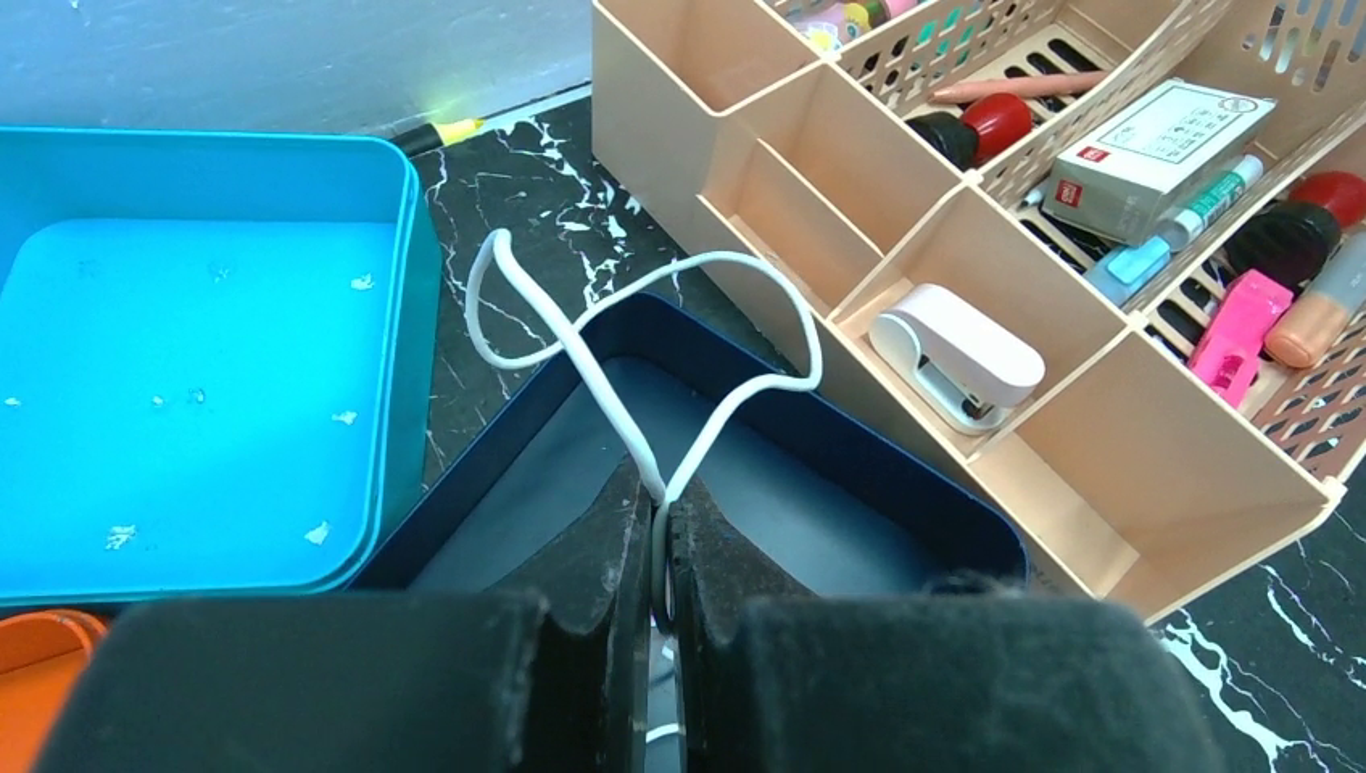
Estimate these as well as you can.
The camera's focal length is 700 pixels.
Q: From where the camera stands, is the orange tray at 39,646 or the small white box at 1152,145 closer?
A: It's the orange tray.
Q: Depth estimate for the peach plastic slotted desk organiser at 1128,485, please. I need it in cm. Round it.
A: Approximately 29 cm.
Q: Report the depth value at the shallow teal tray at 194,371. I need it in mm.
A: 294 mm from the camera.
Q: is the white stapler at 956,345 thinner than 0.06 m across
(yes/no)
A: Yes.
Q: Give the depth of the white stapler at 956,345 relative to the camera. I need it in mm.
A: About 268 mm.
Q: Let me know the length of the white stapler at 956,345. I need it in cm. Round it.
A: I'd say 6 cm.
